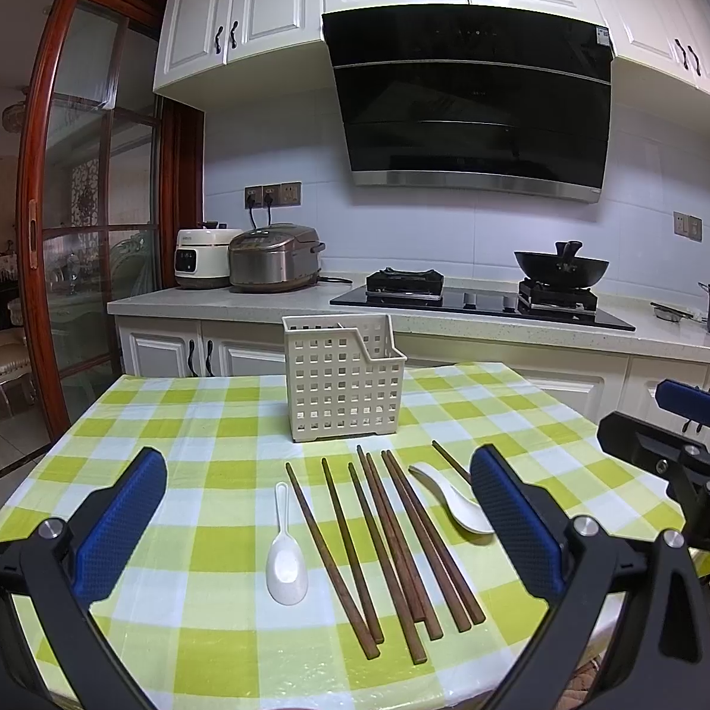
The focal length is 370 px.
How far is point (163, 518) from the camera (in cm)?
30.9
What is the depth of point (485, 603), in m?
0.208
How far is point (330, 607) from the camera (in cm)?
22.3
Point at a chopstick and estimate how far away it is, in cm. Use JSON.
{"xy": [368, 644], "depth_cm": 18.6}
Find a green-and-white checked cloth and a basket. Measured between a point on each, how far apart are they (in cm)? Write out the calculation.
Green-and-white checked cloth: pixel (193, 620), depth ≈ 20.2 cm
Basket: pixel (344, 362), depth ≈ 43.5 cm
Gap in the image plane ≈ 21.9 cm
Depth gap = 43.5 − 20.2 = 23.3 cm
Straight-line distance = √(gap in the image plane² + depth gap²) = √(21.9² + 23.3²) = 32.0 cm
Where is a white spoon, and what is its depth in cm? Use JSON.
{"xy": [285, 558], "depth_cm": 25.1}
